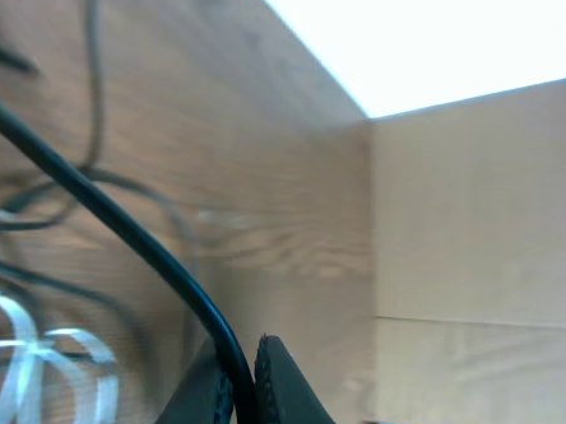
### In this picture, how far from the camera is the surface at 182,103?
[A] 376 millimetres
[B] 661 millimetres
[A] 376 millimetres

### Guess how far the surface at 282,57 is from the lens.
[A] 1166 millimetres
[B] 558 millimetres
[B] 558 millimetres

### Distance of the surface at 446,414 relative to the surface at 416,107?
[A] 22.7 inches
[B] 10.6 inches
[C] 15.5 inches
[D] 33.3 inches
[A] 22.7 inches

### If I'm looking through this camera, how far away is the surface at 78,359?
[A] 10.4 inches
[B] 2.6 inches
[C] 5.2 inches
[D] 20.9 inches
[A] 10.4 inches

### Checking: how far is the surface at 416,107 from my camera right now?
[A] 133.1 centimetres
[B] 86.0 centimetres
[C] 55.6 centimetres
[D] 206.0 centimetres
[B] 86.0 centimetres

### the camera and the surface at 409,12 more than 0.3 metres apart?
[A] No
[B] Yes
[B] Yes

